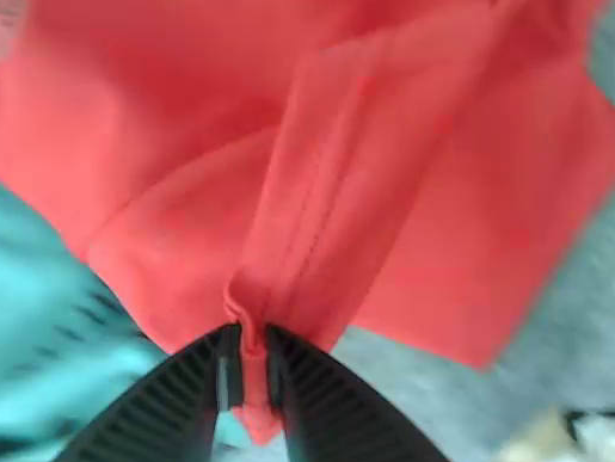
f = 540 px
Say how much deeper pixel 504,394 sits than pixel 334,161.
88 mm
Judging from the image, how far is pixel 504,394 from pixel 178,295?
153 mm
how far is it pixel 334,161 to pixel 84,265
93 mm
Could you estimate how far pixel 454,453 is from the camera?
242 mm
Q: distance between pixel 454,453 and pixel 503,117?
149 mm
